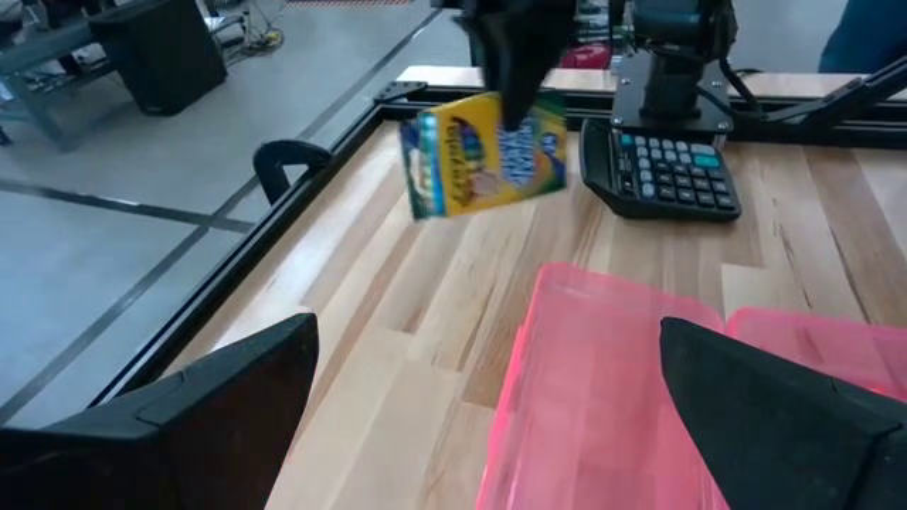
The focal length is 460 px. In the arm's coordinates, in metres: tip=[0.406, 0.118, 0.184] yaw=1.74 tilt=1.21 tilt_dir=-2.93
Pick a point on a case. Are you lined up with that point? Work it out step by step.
Case: pixel (603, 383)
Where the gripper would land if lowered straight down: below the picture
Gap right in the picture ≈ 0.063 m
Gap up in the picture ≈ 0.106 m
Picture right, in the arm's axes = (cos(yaw), sin(yaw)) = (cos(1.74), sin(1.74)) = (-0.168, 0.986)
Picture up, in the arm's axes = (-sin(yaw), cos(yaw)) = (-0.986, -0.168)
Move = gap right × picture right + gap up × picture up = 0.063 × (-0.168, 0.986) + 0.106 × (-0.986, -0.168) = (-0.115, 0.044) m
New position = tip + move = (0.406, 0.118) + (-0.115, 0.044) = (0.291, 0.162) m
Distance to move = √((-0.115)² + 0.044²) = 0.123 m
Lined up (within 0.02 m)? 0.123 ≥ 0.02, so no
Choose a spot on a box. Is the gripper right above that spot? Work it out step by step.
Box: pixel (483, 152)
Where the gripper would land if lowered straight down: below the picture
Gap right in the picture ≈ 0.000 m
Gap up in the picture ≈ 0.170 m
Picture right, in the arm's axes = (cos(yaw), sin(yaw)) = (cos(1.74), sin(1.74)) = (-0.168, 0.986)
Picture up, in the arm's axes = (-sin(yaw), cos(yaw)) = (-0.986, -0.168)
Move = gap right × picture right + gap up × picture up = 0.000 × (-0.168, 0.986) + 0.170 × (-0.986, -0.168) = (-0.168, -0.029) m
New position = tip + move = (0.406, 0.118) + (-0.168, -0.029) = (0.238, 0.089) m
Distance to move = √((-0.168)² + (-0.029)²) = 0.170 m
Lined up (within 0.02 m)? 0.170 ≥ 0.02, so no
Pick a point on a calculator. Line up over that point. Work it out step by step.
Calculator: pixel (672, 167)
Where the gripper would land if lowered straight down: below the picture
Gap right in the picture ≈ 0.177 m
Gap up in the picture ≈ 0.317 m
Picture right, in the arm's axes = (cos(yaw), sin(yaw)) = (cos(1.74), sin(1.74)) = (-0.168, 0.986)
Picture up, in the arm's axes = (-sin(yaw), cos(yaw)) = (-0.986, -0.168)
Move = gap right × picture right + gap up × picture up = 0.177 × (-0.168, 0.986) + 0.317 × (-0.986, -0.168) = (-0.342, 0.121) m
New position = tip + move = (0.406, 0.118) + (-0.342, 0.121) = (0.064, 0.239) m
Distance to move = √((-0.342)² + 0.121²) = 0.363 m
Lined up already (within 0.02 m)? 0.363 ≥ 0.02, so no
